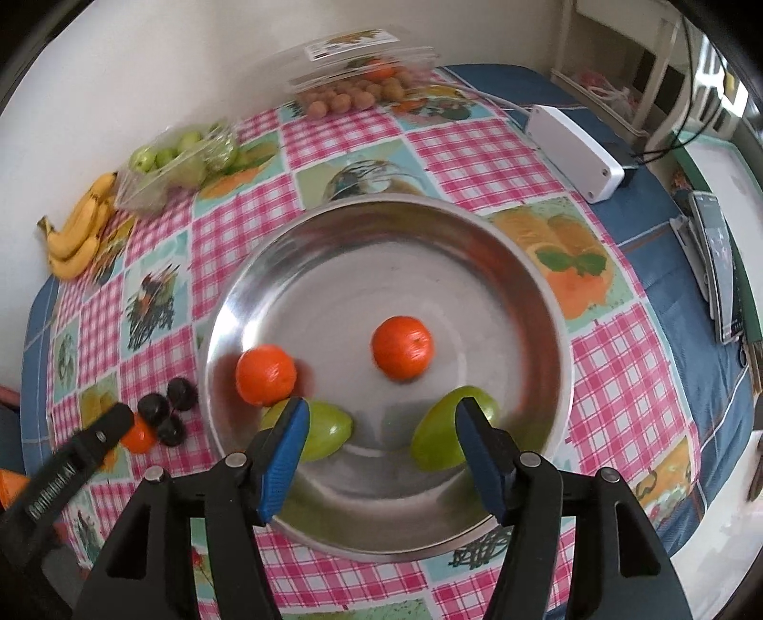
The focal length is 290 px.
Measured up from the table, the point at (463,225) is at 27 mm.
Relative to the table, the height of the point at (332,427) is 25 mm.
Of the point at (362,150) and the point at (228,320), the point at (228,320) is higher.
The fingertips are 50 mm off the table.
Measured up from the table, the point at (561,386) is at 31 mm.
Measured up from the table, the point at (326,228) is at 22 mm.
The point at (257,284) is 19 mm above the table.
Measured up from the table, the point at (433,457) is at 25 mm.
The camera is 183 mm above the table.
